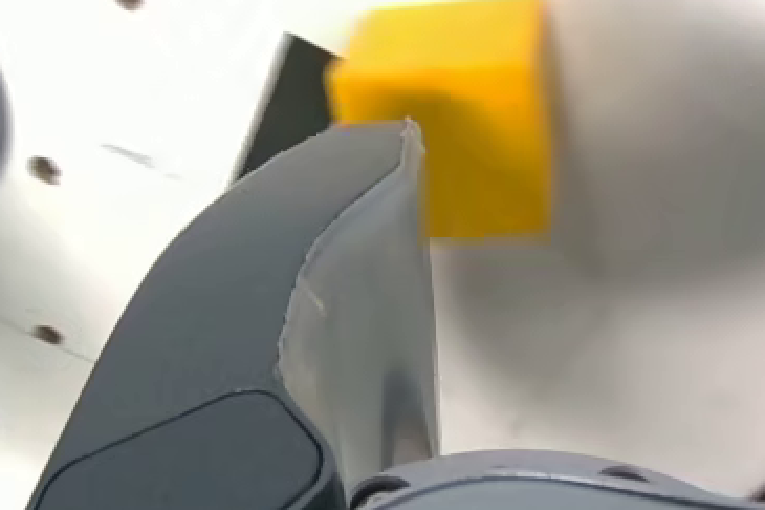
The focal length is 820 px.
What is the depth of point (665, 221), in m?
0.212
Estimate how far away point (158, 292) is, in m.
0.090
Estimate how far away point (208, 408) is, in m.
0.076
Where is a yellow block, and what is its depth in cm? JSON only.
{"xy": [455, 66], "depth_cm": 15.7}
